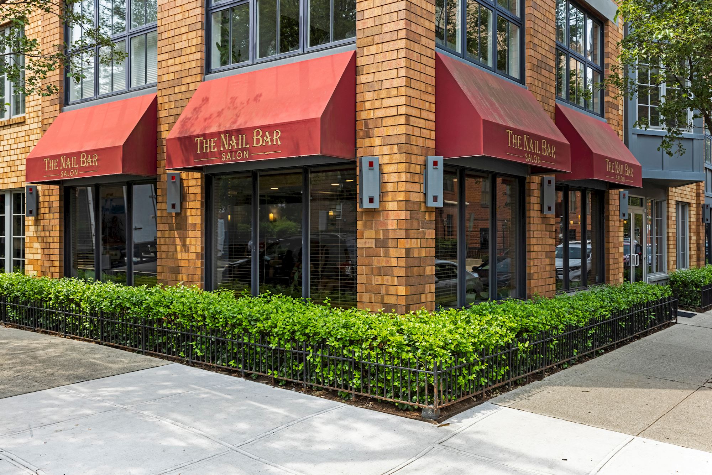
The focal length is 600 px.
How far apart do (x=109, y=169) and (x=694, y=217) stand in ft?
60.6

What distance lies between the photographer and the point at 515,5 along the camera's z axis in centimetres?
1032

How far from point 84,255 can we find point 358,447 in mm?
8647

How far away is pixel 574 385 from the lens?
7.33 m

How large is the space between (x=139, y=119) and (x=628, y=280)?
12.5 metres

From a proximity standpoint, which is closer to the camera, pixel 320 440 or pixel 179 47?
pixel 320 440

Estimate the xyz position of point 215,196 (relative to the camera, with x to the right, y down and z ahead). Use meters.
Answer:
(-2.30, -0.67, 9.77)

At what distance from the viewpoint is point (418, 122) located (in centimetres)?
765

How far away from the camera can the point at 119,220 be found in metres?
11.2

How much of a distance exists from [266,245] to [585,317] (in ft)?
16.1

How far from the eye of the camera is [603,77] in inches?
520

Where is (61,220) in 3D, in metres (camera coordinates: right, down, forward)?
(-5.91, -0.34, 11.96)

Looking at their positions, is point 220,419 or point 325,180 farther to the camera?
point 325,180

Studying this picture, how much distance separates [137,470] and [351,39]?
5.93 metres

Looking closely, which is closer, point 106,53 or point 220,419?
point 220,419

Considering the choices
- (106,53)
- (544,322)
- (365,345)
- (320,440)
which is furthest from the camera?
(106,53)

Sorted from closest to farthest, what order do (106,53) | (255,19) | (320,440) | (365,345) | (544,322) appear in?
(320,440)
(365,345)
(544,322)
(255,19)
(106,53)

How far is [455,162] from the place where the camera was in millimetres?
8391

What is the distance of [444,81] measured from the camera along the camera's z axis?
7.96 meters

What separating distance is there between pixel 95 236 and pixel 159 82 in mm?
3403

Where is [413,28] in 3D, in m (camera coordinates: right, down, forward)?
(0.73, -2.66, 7.61)

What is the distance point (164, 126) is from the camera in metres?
10.1

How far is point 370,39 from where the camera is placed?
7.81 metres
